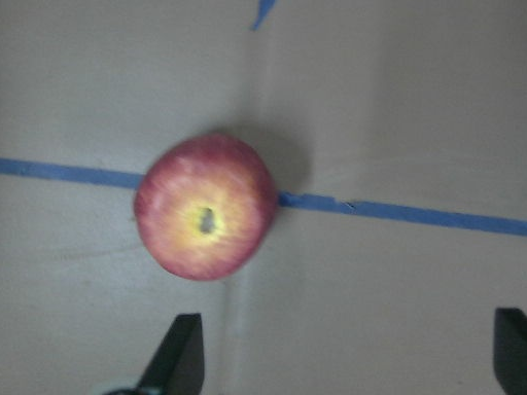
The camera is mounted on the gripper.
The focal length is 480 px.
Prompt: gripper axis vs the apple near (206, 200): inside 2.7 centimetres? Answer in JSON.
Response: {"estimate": false}

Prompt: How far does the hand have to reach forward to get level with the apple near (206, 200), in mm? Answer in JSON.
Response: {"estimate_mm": 84}

